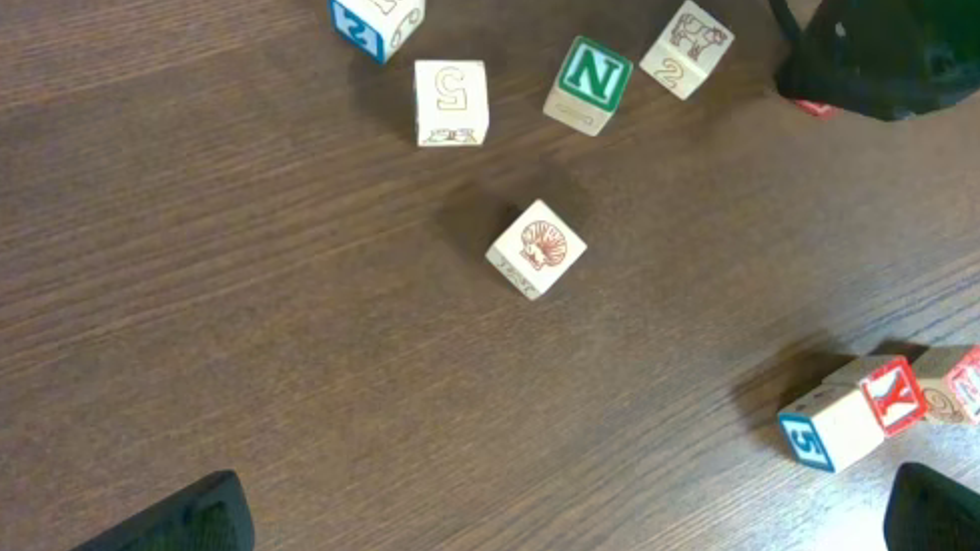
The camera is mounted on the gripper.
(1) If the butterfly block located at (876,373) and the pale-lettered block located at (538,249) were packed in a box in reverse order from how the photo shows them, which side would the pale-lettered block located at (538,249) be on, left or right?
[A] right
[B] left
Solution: [A] right
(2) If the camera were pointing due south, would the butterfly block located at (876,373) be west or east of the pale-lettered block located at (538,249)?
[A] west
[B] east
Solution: [A] west
